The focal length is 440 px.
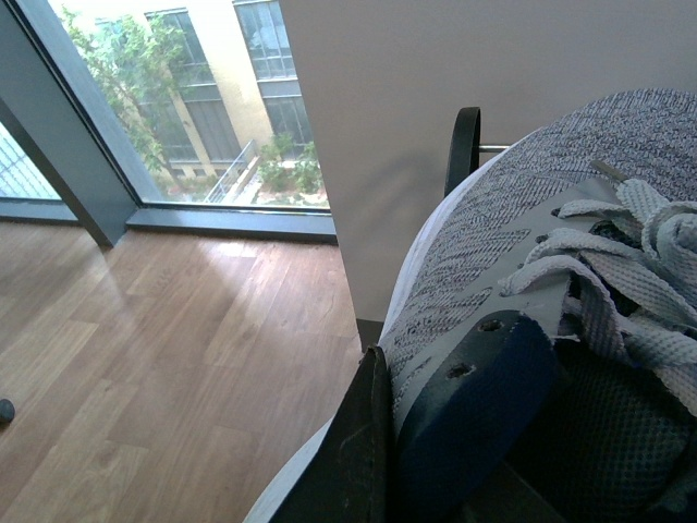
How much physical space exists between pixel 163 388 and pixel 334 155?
73.6 centimetres

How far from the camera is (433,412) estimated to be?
6.8 centimetres

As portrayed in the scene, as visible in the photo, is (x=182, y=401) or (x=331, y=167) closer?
(x=331, y=167)

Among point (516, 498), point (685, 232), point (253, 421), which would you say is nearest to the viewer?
point (516, 498)

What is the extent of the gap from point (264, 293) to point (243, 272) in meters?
0.13

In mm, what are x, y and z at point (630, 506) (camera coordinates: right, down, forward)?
(54, 46, 82)

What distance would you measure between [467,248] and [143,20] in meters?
1.36

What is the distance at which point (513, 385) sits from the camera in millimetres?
67

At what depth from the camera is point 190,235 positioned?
1.49 m

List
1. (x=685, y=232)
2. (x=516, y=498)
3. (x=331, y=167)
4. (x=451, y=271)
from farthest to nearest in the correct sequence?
(x=331, y=167), (x=451, y=271), (x=685, y=232), (x=516, y=498)

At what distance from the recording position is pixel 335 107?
566 mm

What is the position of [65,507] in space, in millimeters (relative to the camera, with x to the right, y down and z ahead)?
(-567, 481, 865)

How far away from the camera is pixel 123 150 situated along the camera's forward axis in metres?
1.50

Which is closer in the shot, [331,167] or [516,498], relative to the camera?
[516,498]

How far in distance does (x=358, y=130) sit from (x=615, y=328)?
537 millimetres

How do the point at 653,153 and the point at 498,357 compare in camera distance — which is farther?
the point at 653,153

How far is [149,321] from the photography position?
1210mm

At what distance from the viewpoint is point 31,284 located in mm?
1458

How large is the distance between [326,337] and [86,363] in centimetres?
65.1

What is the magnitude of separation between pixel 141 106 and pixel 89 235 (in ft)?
1.84

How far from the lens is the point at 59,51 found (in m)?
1.27

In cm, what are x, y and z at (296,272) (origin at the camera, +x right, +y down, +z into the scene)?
(-14.7, 1.5, 124.5)

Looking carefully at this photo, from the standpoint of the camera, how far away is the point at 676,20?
402 mm
